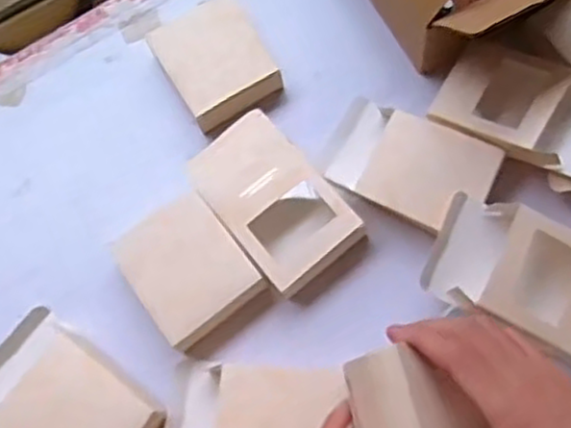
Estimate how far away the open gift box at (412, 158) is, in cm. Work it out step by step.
Edge pixels: (334, 132), (487, 199)
Actual span ≈ 14.9 cm
Apparent span = sqrt((487 - 334)^2 + (199 - 132)^2) = 167 px
Focal length ≈ 730 px
Distance from the camera = focal length * actual span / apparent span = 730 * 14.9 / 167 = 65.1 cm
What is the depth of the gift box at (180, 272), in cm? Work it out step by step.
Edge pixels: (146, 217), (224, 321)
Actual span ≈ 11.2 cm
Apparent span = sqrt((224 - 146)^2 + (321 - 217)^2) = 130 px
Distance from the camera = focal length * actual span / apparent span = 730 * 11.2 / 130 = 62.9 cm
